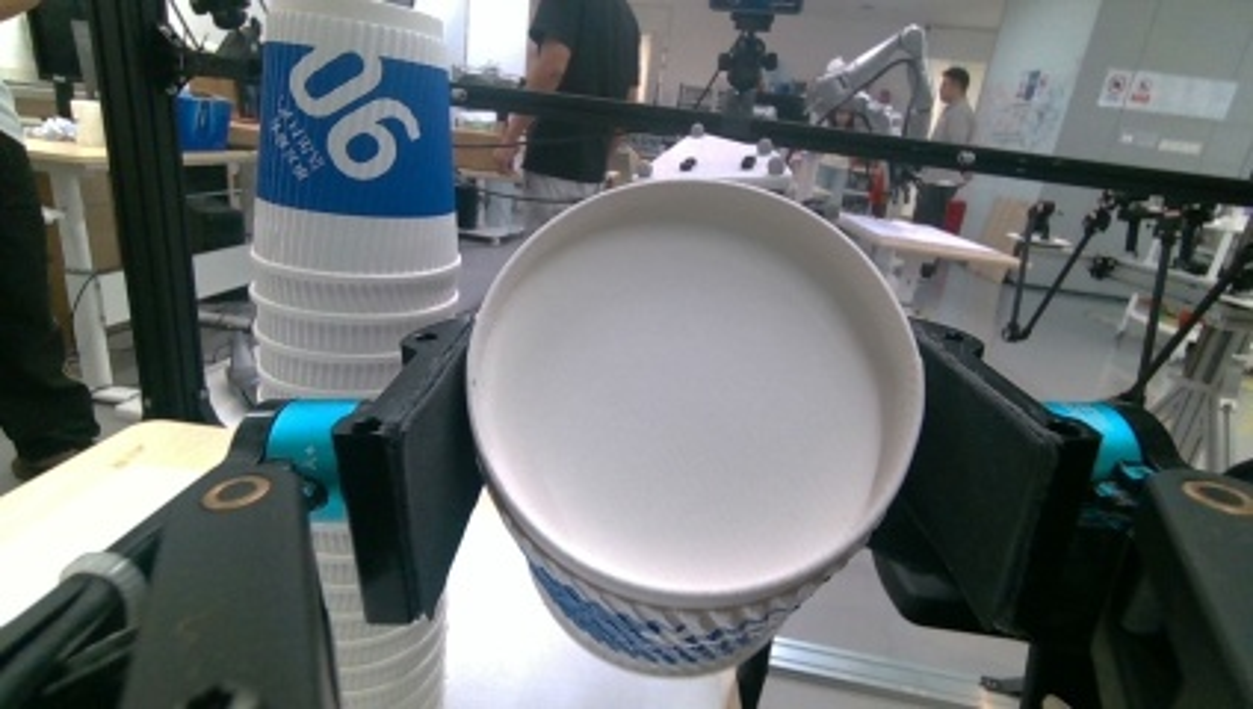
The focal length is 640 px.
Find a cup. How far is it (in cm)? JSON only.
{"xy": [695, 429], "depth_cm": 9.4}
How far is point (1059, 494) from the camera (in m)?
0.072
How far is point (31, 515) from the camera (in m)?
0.486
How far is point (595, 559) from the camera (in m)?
0.082
